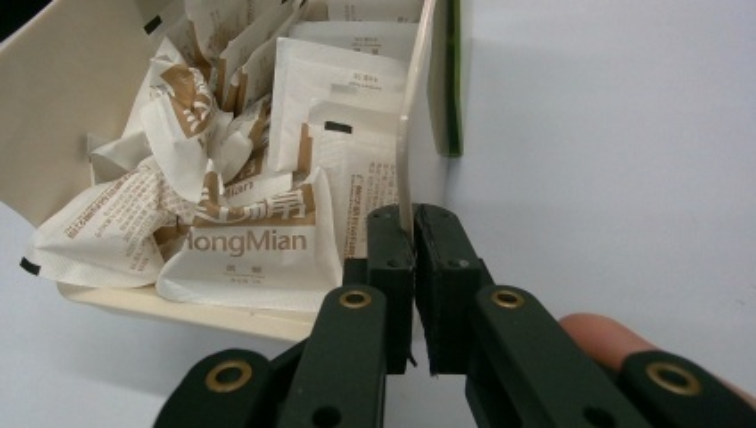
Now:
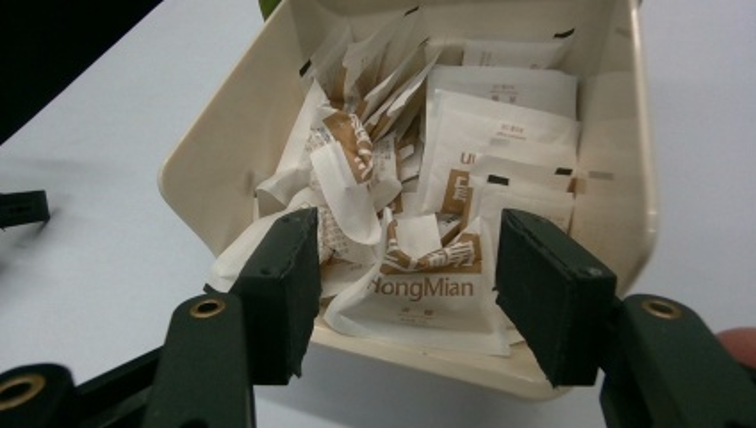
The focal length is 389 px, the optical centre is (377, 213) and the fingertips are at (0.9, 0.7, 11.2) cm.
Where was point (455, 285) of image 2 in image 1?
[285, 238]
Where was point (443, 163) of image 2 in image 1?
[293, 116]
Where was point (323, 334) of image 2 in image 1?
[148, 302]
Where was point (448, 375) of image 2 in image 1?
[274, 335]
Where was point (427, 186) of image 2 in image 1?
[279, 143]
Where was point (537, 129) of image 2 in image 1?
[393, 78]
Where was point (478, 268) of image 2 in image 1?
[312, 220]
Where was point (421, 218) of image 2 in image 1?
[277, 178]
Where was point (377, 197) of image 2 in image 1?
[228, 158]
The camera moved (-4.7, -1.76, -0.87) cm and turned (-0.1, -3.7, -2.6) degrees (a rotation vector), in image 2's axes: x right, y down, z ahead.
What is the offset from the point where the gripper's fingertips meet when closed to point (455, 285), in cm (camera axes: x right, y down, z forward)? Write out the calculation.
In image 1: (285, 238)
Lens distortion: small
Corrected for the turn = (285, 238) rotated by (0.1, 3.7, 2.6) degrees = (310, 233)
Shift in x = 310 − 455 = -145 px
Pixels from centre = 310 − 377 = -67 px
Depth = (focal length × move right − pixels from centre × move ahead) ÷ shift = (389 × (-4.7) − (-67) × (-0.87)) ÷ (-145) = (-1828.3 − 58.29) ÷ (-145) = -1886.59 ÷ (-145) = 13.0 cm
Right of the camera = (x − centre x) × depth ÷ focal length = (455 − 377) × 13.0 ÷ 389 = 2.6 cm
Down from the camera = (y − centre y) × depth ÷ focal length = (285 − 213) × 13.0 ÷ 389 = 2.4 cm
From the fingertips = (right, down, depth) − fingertips = (2.6, 2.4, 13.0) − (0.9, 0.7, 11.2) = (1.7, 1.7, 1.8) cm
If I closed now, would that point be between the fingertips? no
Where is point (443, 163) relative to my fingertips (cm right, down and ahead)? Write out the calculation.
In image 1: (293, 116)
Lens distortion: small
Corrected for the turn = (293, 116) rotated by (0.1, 3.7, 2.6) degrees = (323, 113)
Shift in x = 323 − 443 = -120 px
Pixels from centre = 323 − 377 = -54 px
Depth = (focal length × move right − pixels from centre × move ahead) ÷ shift = (389 × (-4.7) − (-54) × (-0.87)) ÷ (-120) = (-1828.3 − 46.98) ÷ (-120) = -1875.28 ÷ (-120) = 15.6 cm
Right of the camera = (x − centre x) × depth ÷ focal length = (443 − 377) × 15.6 ÷ 389 = 2.6 cm
Down from the camera = (y − centre y) × depth ÷ focal length = (163 − 213) × 15.6 ÷ 389 = -2.0 cm
From the fingertips = (right, down, depth) − fingertips = (2.6, -2.0, 15.6) − (0.9, 0.7, 11.2) = (1.7, -2.7, 4.4) cm
If I closed now, would that point be between the fingertips? no
